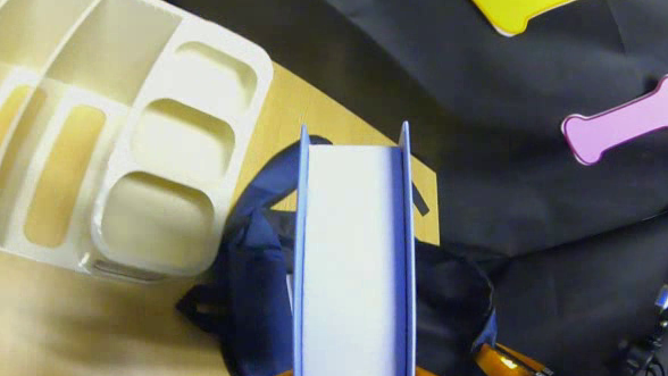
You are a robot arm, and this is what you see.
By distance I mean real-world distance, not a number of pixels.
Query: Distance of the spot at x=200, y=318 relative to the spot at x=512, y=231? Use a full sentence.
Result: The segment joining the spot at x=512, y=231 and the spot at x=200, y=318 has a length of 778 millimeters.
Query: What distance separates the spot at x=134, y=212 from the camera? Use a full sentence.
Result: The camera depth at the spot at x=134, y=212 is 229 millimeters.
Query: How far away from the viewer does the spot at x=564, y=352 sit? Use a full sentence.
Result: From the lens, the spot at x=564, y=352 is about 733 millimeters away.
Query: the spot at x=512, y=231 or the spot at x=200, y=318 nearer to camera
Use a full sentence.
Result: Between the spot at x=512, y=231 and the spot at x=200, y=318, the one that comes first in depth is the spot at x=200, y=318.
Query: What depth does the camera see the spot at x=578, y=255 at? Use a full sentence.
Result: The camera depth at the spot at x=578, y=255 is 734 millimeters.
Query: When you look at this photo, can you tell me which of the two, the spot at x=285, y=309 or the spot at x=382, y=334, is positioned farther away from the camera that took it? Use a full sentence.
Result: Of the spot at x=285, y=309 and the spot at x=382, y=334, the more distant from the viewpoint is the spot at x=285, y=309.
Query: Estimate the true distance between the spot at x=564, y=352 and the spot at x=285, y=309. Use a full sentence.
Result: Measured point to point, the spot at x=564, y=352 and the spot at x=285, y=309 are 831 millimeters apart.
